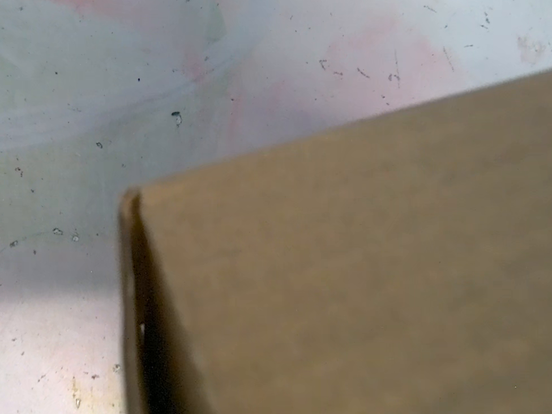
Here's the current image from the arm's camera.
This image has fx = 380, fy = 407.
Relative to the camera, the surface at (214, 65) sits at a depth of 23 cm.
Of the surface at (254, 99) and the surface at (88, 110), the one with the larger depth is the surface at (254, 99).
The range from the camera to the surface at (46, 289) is 16 cm.
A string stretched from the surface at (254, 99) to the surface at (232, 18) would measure 5 cm.
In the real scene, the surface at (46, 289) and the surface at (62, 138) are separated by 7 cm, point to point.
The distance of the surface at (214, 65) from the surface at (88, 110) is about 8 cm.
